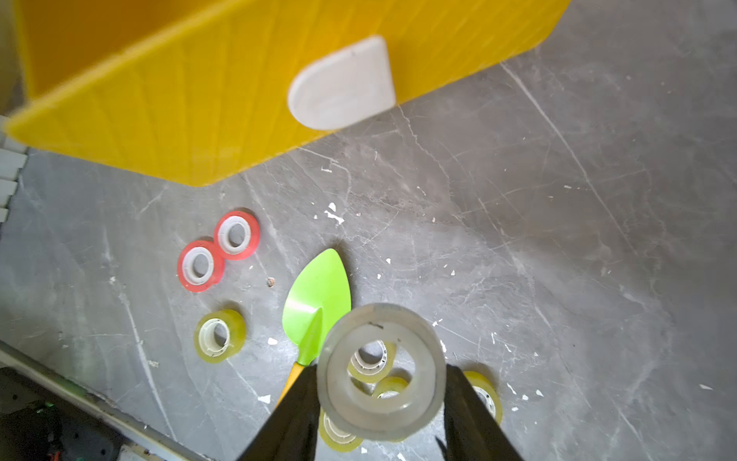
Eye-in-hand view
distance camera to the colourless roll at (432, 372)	3.7 inches
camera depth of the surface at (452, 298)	10.0 inches
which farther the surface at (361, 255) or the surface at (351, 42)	the surface at (361, 255)
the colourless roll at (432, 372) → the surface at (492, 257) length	7.4 inches
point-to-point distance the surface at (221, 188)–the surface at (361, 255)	7.4 inches
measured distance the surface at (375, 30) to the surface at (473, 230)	8.4 inches
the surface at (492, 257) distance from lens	9.9 inches
